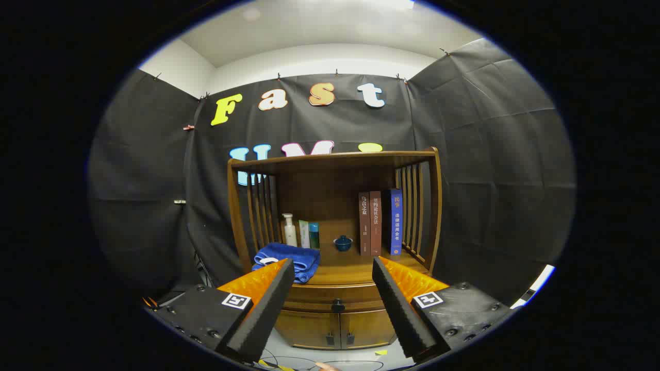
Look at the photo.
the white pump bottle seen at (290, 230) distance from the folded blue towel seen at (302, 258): 19.6 cm.
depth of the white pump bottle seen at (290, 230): 63.2 cm.
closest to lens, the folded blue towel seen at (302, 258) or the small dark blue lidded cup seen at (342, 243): The folded blue towel.
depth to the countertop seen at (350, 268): 49.2 cm.
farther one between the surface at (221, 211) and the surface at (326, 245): The surface at (221, 211).
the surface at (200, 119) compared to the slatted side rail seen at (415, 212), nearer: The slatted side rail seen at (415, 212).
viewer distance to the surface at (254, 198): 54.3 cm.
